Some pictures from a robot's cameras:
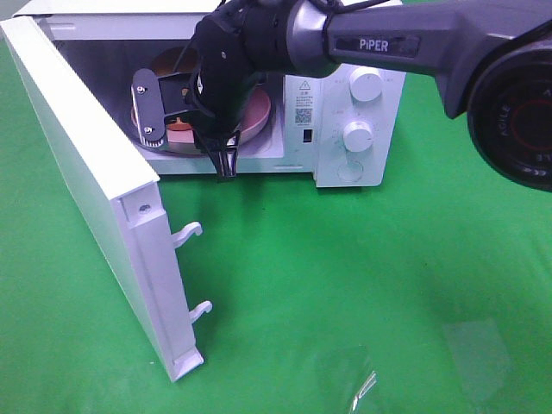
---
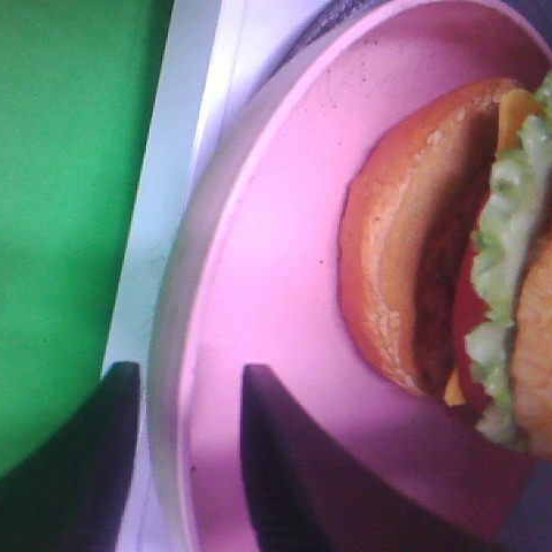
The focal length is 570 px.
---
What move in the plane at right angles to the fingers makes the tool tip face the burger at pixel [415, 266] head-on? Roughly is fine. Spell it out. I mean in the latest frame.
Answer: Right by three inches and up by zero inches.
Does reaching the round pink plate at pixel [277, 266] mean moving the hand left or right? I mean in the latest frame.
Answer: Right.
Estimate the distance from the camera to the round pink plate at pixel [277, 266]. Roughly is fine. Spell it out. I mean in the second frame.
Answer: Seven inches.
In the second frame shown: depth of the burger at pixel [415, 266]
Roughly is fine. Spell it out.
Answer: Seven inches.
